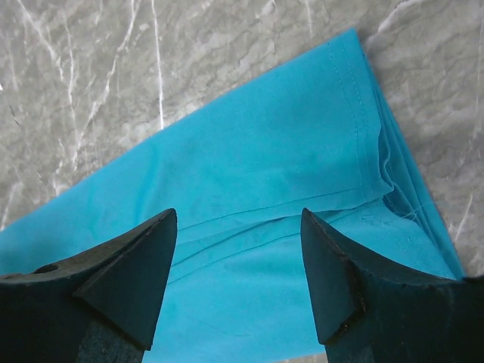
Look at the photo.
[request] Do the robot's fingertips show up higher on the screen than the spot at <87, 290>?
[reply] Yes
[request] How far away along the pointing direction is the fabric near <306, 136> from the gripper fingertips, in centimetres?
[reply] 7.8 cm
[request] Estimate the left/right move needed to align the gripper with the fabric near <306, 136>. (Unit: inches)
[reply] Right 1.8 in
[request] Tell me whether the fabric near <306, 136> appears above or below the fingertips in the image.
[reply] Above
